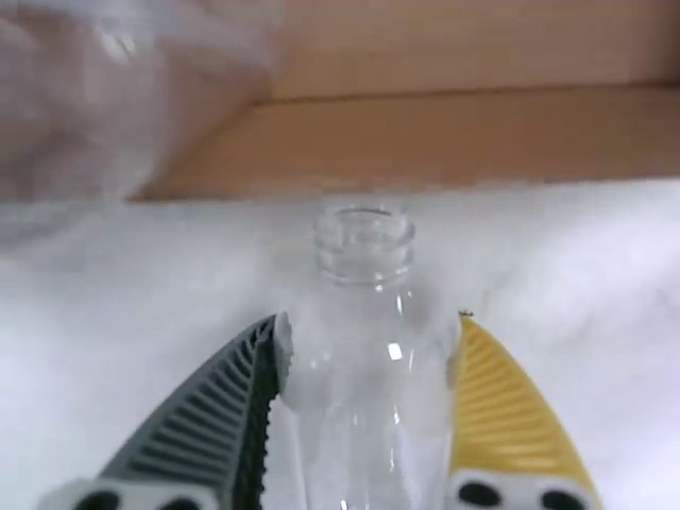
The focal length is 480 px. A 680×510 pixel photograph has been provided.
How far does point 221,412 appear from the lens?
110mm

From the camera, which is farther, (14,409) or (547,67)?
(14,409)

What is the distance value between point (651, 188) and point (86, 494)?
0.454 feet

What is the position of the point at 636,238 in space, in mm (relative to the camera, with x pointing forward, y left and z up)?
(123, -76, 5)

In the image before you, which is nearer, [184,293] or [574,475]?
[574,475]

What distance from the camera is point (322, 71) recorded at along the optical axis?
0.360 feet

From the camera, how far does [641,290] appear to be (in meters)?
0.129

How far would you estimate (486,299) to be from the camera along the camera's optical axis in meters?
0.131

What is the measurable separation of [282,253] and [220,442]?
49mm

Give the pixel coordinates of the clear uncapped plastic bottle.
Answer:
(363, 267)

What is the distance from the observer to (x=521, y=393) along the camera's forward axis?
0.365 ft

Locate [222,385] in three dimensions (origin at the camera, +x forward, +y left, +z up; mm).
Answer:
(117, 29, -31)

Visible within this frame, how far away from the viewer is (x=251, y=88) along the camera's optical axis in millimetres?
111

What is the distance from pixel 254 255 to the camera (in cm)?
12.8

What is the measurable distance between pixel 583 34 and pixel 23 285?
0.507 ft

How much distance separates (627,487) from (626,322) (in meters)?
0.066

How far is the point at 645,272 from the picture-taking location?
0.127m
